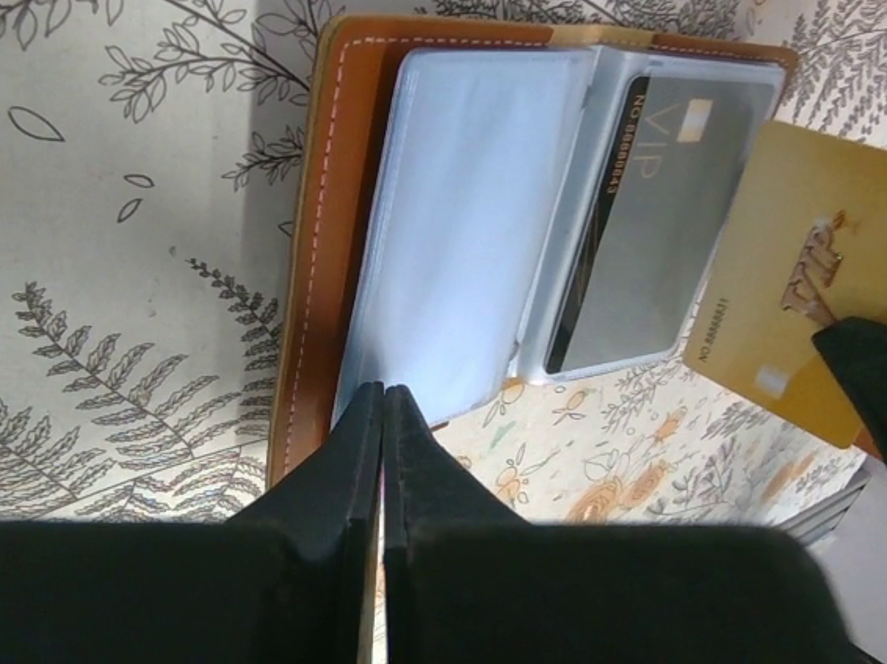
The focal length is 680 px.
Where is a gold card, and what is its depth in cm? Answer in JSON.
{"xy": [854, 218], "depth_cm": 17.4}
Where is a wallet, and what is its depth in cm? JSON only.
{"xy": [495, 124], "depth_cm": 13.5}
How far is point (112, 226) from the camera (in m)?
0.11
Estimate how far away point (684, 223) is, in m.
0.19
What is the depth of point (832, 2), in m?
0.21
